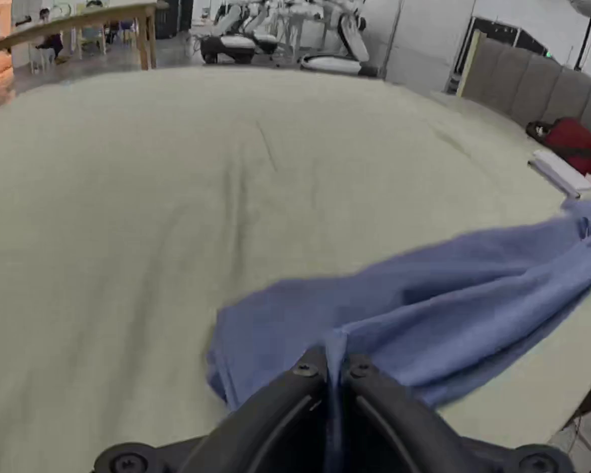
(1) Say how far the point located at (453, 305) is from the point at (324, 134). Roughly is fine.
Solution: Estimated: 362 mm.
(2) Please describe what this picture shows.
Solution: A black gripper pinches a long piece of blue cloth lying on a bed-like surface covered in a pale yellowish-beige sheet, with a red bag at the right and white robotic equipment and a wooden table in the background.
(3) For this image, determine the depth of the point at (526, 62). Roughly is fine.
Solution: Around 765 mm.
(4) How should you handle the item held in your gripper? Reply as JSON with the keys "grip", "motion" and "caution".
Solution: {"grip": "keep the jaws closed on the pinched fold of blue fabric", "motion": "lift or pull slowly so the cloth can follow", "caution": "avoid dragging it into the things lying near its far end"}
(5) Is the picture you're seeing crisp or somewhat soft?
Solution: It looks somewhat soft, with smeared fine detail, especially in the background.
